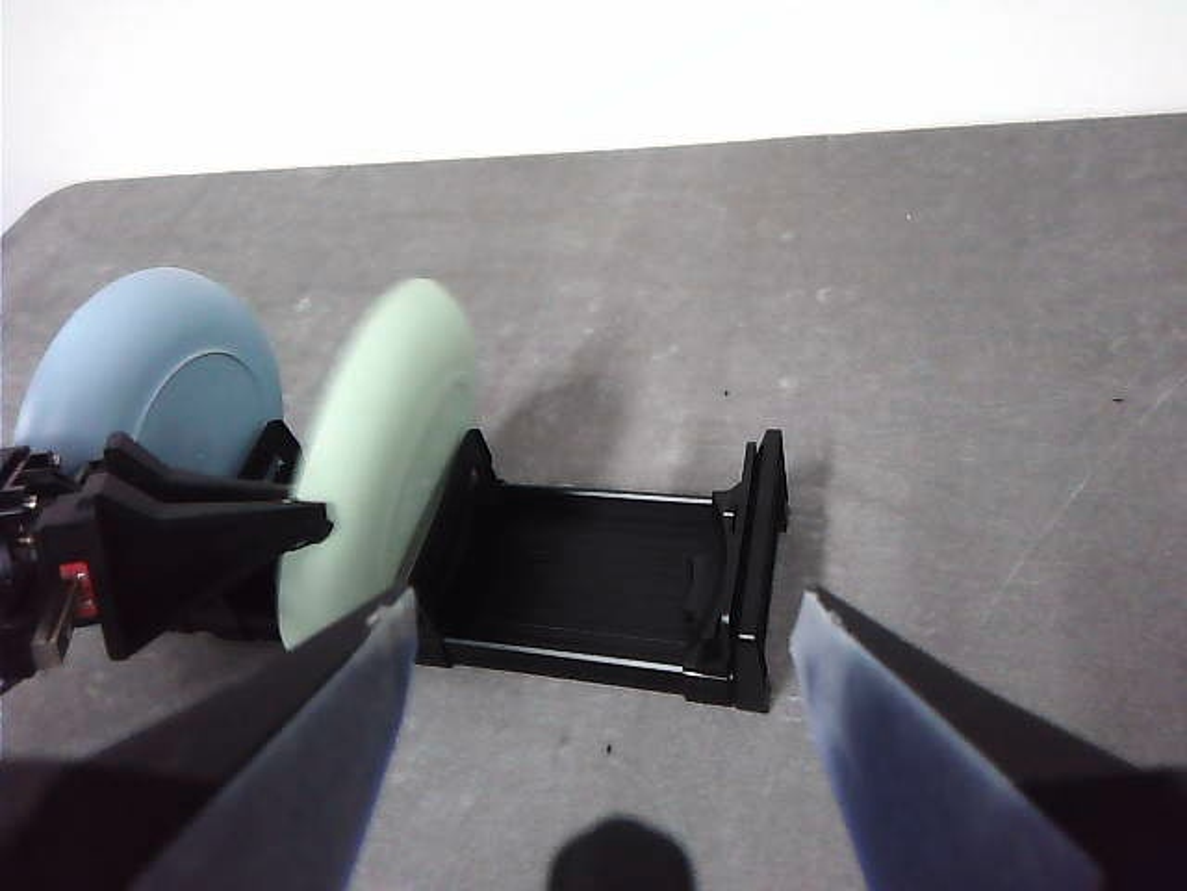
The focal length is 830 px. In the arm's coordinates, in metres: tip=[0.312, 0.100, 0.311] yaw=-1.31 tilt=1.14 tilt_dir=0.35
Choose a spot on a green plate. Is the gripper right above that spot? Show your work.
Green plate: pixel (370, 464)
Going straight down, the gripper lands: below the picture
Gap right in the picture: about -0.113 m
Gap up in the picture: about 0.145 m
Picture right, in the arm's axes = (cos(yaw), sin(yaw)) = (cos(-1.31), sin(-1.31)) = (0.258, -0.966)
Picture up, in the arm's axes = (-sin(yaw), cos(yaw)) = (0.966, 0.258)
Move = gap right * picture right + gap up * picture up = -0.113 * (0.258, -0.966) + 0.145 * (0.966, 0.258) = (0.111, 0.147) m
Target = tip + move = (0.312, 0.100) + (0.111, 0.147) = (0.423, 0.247) m
Length of the move = sqrt(0.111^2 + 0.147^2) = 0.184 m
Lined up (within 0.02 m)? 0.184 >= 0.02, so no
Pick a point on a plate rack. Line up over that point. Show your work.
Plate rack: pixel (612, 557)
Going straight down, the gripper lands: below the picture
Gap right in the picture: about -0.043 m
Gap up in the picture: about 0.208 m
Picture right, in the arm's axes = (cos(yaw), sin(yaw)) = (cos(-1.31), sin(-1.31)) = (0.258, -0.966)
Picture up, in the arm's axes = (-sin(yaw), cos(yaw)) = (0.966, 0.258)
Move = gap right * picture right + gap up * picture up = -0.043 * (0.258, -0.966) + 0.208 * (0.966, 0.258) = (0.190, 0.095) m
Target = tip + move = (0.312, 0.100) + (0.190, 0.095) = (0.502, 0.195) m
Length of the move = sqrt(0.190^2 + 0.095^2) = 0.212 m
Lined up already (within 0.02 m)? 0.212 >= 0.02, so no
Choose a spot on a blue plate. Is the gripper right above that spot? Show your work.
Blue plate: pixel (151, 381)
Going straight down, the gripper lands: below the picture
Gap right in the picture: about -0.235 m
Gap up in the picture: about 0.214 m
Picture right, in the arm's axes = (cos(yaw), sin(yaw)) = (cos(-1.31), sin(-1.31)) = (0.258, -0.966)
Picture up, in the arm's axes = (-sin(yaw), cos(yaw)) = (0.966, 0.258)
Move = gap right * picture right + gap up * picture up = -0.235 * (0.258, -0.966) + 0.214 * (0.966, 0.258) = (0.146, 0.282) m
Target = tip + move = (0.312, 0.100) + (0.146, 0.282) = (0.458, 0.382) m
Length of the move = sqrt(0.146^2 + 0.282^2) = 0.318 m
Lined up (within 0.02 m)? 0.318 >= 0.02, so no
